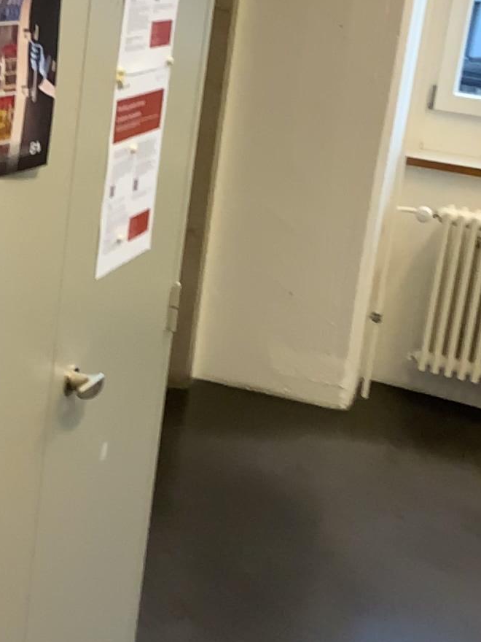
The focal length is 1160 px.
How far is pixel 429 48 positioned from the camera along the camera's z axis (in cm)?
406

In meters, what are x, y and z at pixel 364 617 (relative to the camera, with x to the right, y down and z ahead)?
(0.30, 0.72, 2.96)

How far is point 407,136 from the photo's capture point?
4177 mm

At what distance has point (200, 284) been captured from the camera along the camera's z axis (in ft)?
13.6

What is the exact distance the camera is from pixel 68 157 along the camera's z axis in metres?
1.50

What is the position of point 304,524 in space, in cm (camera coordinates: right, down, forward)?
(17, 56, 336)

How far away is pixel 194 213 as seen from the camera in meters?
3.96

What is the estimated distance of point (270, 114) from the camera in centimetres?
394

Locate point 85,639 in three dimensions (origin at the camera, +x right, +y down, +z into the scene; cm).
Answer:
(-27, 55, 206)

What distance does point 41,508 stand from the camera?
5.72 ft

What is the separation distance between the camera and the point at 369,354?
441 cm

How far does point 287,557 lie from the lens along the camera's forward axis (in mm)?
3177
